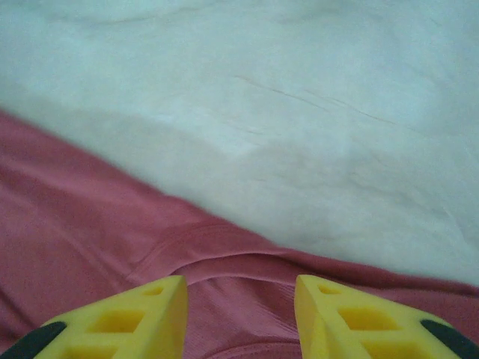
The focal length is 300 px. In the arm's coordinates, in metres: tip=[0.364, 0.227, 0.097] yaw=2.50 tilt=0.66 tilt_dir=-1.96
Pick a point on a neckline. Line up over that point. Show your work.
Neckline: pixel (224, 258)
Going straight down, the gripper lands at: (266, 265)
Gap right in the image ≈ -0.024 m
Gap up in the image ≈ 0.004 m
Image right, in the arm's axes = (cos(yaw), sin(yaw)) = (cos(2.50), sin(2.50)) = (-0.801, 0.598)
Image up, in the arm's axes = (-sin(yaw), cos(yaw)) = (-0.598, -0.801)
Move = gap right × image right + gap up × image up = -0.024 × (-0.801, 0.598) + 0.004 × (-0.598, -0.801) = (0.017, -0.018) m
Goal = tip + move = (0.364, 0.227) + (0.017, -0.018) = (0.381, 0.209) m
Distance to move = √(0.017² + (-0.018)²) = 0.025 m
Lined up to begin with (within 0.02 m)? 0.025 ≥ 0.02, so no
